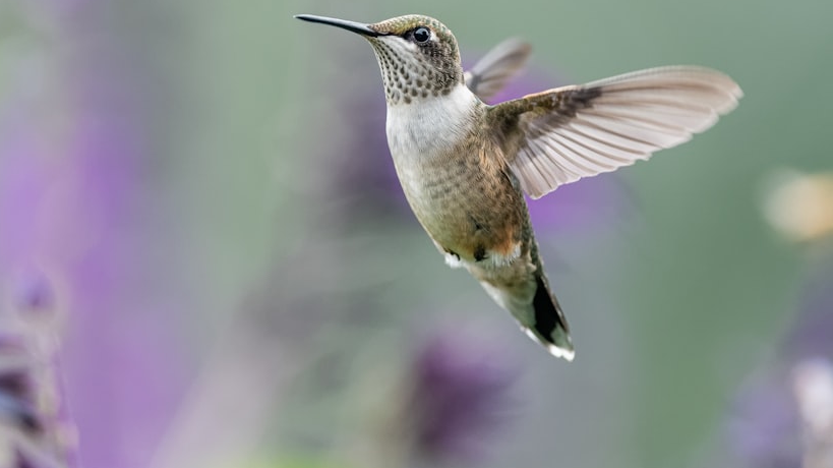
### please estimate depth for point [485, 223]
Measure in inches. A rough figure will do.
around 17 in

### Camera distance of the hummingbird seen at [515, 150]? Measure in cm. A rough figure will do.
around 45 cm

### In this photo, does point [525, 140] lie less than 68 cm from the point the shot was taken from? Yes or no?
yes

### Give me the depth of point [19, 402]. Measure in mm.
around 483 mm

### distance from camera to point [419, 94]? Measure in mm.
around 394 mm

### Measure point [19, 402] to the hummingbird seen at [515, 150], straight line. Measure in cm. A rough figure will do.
around 12 cm

